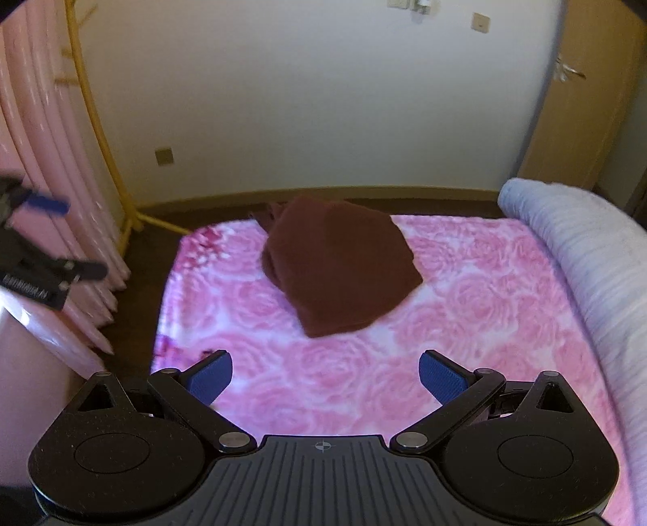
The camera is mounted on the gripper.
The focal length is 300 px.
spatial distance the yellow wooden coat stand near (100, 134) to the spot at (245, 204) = 31 in
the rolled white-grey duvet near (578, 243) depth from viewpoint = 19 in
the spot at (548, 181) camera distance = 55 in
